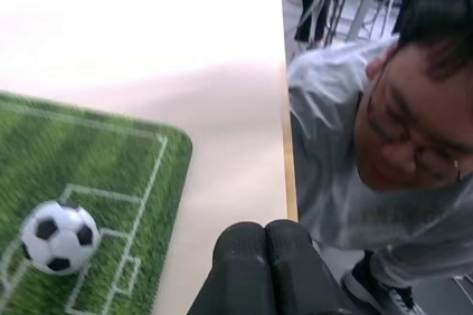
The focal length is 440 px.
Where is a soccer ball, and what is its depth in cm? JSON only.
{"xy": [59, 236], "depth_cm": 13.0}
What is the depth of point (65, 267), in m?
0.132
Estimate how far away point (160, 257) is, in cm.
14.5
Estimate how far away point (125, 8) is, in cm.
30.9
